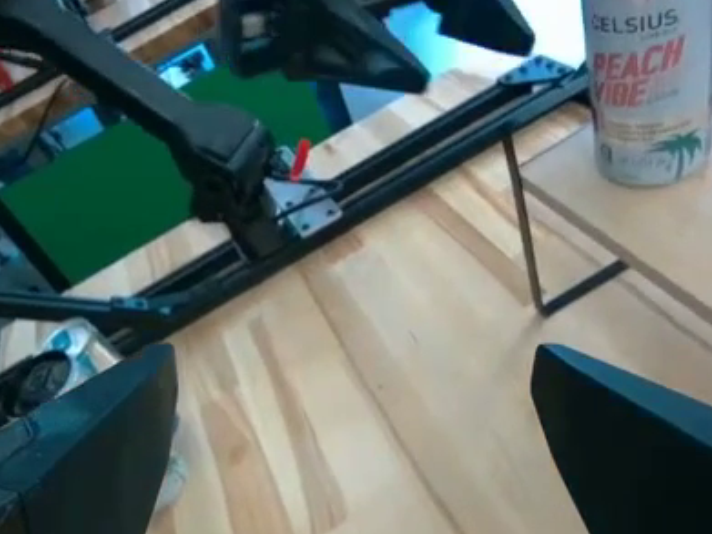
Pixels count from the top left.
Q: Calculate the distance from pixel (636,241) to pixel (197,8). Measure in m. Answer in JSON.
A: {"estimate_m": 1.447}
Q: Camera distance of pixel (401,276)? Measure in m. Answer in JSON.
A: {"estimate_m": 0.565}
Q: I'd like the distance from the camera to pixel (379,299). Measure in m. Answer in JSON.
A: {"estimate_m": 0.553}
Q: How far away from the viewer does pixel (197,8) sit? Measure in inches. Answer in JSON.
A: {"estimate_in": 58.6}
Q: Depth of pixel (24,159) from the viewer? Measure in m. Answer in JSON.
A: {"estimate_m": 1.482}
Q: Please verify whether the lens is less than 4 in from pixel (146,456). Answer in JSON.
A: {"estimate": true}
